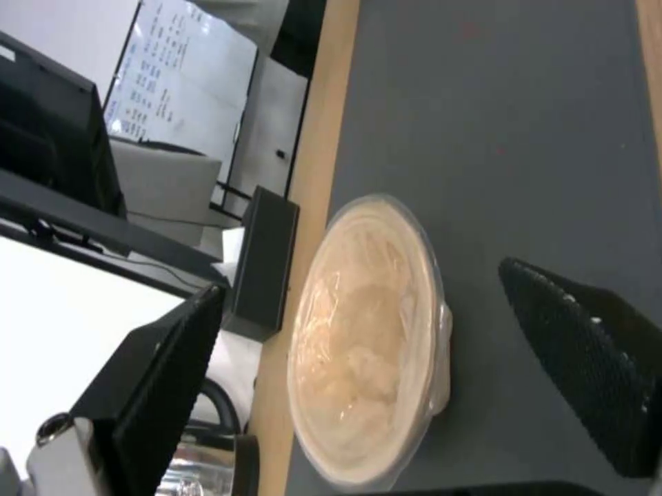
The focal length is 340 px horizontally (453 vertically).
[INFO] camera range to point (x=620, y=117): 0.16 m
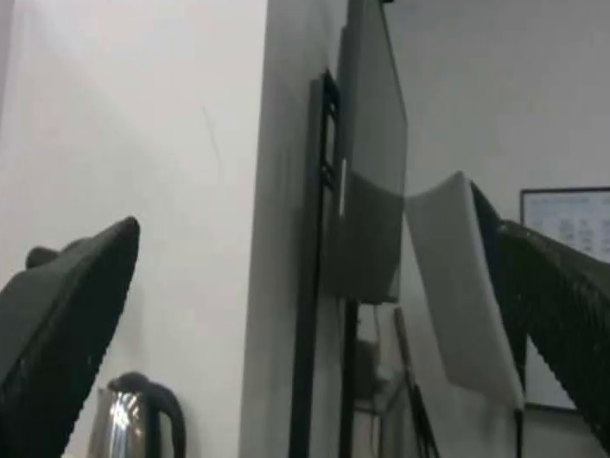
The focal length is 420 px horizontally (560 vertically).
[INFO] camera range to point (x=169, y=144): 0.99 m
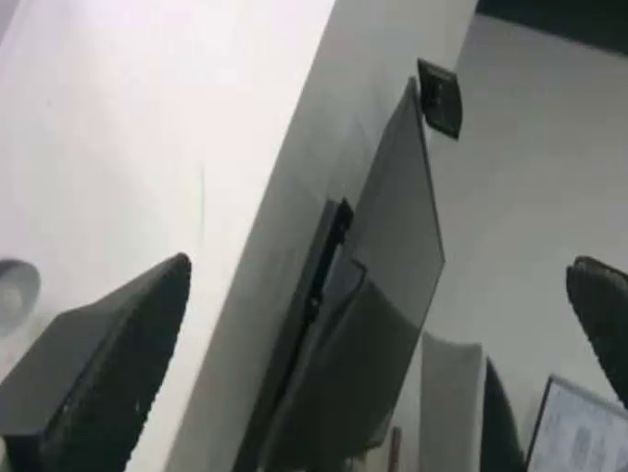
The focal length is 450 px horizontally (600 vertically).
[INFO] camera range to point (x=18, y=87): 1.09 m
